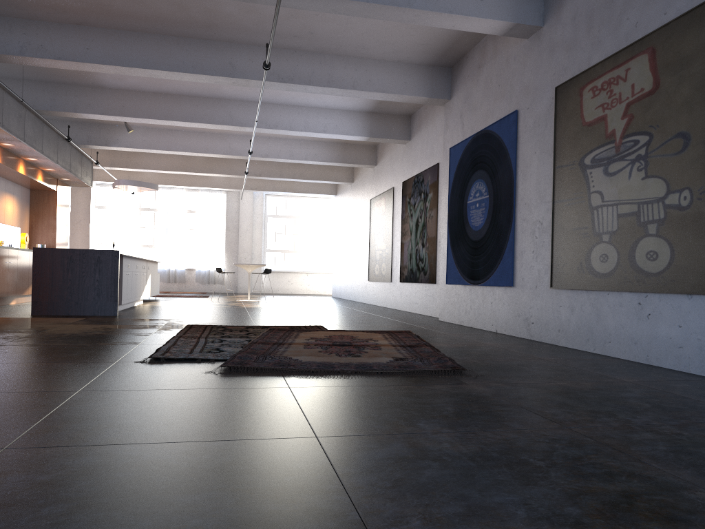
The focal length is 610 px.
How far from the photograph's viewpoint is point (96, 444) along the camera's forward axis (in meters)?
2.22

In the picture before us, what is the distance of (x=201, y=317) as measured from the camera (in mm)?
9098

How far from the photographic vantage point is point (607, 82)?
5531 mm

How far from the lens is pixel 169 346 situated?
499 cm

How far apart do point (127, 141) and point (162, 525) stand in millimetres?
13854

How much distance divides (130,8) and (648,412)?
7.64 metres

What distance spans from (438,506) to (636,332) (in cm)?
392

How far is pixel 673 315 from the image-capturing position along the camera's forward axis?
183 inches

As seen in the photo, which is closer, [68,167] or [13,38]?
[13,38]

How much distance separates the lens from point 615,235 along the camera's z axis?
17.6 ft

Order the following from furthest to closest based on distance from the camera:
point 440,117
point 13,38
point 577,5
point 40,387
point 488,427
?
point 440,117 → point 13,38 → point 577,5 → point 40,387 → point 488,427

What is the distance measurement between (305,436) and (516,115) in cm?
583

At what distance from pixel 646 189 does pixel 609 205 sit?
0.49 m

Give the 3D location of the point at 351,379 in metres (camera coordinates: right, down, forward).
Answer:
(-0.17, 0.63, 3.79)

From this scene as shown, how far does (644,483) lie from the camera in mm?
1935

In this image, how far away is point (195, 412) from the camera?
277 cm

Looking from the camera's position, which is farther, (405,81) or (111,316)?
(405,81)

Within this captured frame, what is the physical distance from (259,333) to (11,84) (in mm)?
7724

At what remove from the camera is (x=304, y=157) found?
583 inches

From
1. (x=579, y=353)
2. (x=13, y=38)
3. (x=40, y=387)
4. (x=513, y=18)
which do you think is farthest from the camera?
(x=13, y=38)

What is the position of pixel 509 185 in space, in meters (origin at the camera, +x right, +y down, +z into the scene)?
(1.60, -1.12, 7.42)

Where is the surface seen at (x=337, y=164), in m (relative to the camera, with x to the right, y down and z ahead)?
(-1.02, -2.82, 15.24)

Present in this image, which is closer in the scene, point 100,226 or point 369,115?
point 369,115
